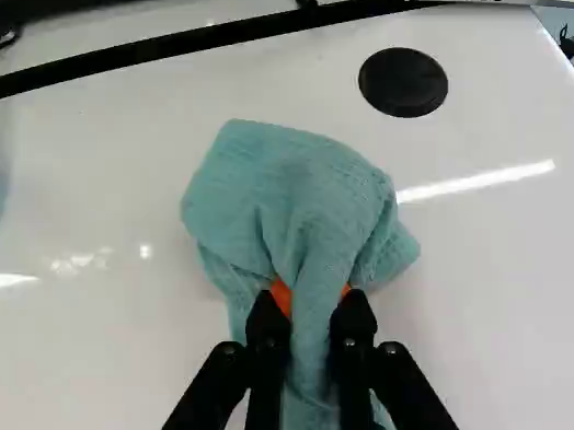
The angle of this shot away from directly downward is 22 degrees.
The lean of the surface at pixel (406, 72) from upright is 88 degrees.
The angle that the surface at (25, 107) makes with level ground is 0 degrees.
